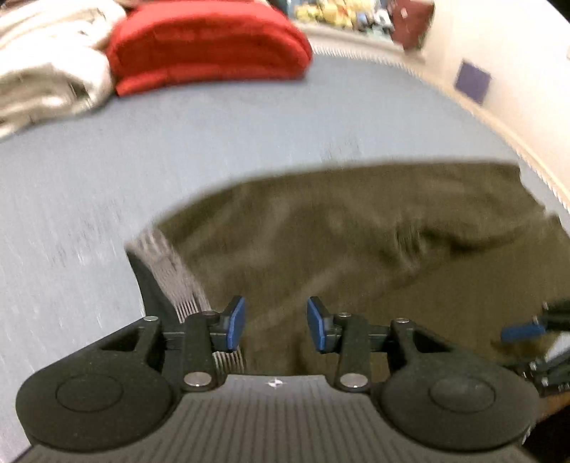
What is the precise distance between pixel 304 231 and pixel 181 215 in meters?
0.141

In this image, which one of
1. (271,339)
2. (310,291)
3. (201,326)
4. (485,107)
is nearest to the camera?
(201,326)

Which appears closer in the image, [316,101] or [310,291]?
[310,291]

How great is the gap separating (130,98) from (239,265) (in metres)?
0.654

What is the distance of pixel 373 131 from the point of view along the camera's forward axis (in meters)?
0.558

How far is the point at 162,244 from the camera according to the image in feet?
0.857

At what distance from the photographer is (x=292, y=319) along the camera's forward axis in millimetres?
236

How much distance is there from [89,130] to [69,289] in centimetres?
43.9

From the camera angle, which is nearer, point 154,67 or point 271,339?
point 271,339

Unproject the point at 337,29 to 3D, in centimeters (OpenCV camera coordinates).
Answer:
(31.7, -110.1, 104.5)

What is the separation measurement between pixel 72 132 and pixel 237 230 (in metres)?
0.557

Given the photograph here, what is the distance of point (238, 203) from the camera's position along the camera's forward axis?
1.060ft

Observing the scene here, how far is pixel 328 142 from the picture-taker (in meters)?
0.498

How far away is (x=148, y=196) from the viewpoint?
1.180 ft

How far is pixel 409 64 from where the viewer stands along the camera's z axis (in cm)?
120.2

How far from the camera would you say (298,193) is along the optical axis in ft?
1.101

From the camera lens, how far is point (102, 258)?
0.284 m

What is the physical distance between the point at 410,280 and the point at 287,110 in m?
0.478

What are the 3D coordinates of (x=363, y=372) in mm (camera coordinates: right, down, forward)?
(24, 37, 66)

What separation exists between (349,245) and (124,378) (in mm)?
264

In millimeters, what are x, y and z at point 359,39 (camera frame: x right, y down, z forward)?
(452, -1091, 1098)

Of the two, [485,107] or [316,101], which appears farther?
[485,107]

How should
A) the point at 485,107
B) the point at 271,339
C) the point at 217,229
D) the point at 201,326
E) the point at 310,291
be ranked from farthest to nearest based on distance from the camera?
the point at 485,107
the point at 217,229
the point at 310,291
the point at 271,339
the point at 201,326
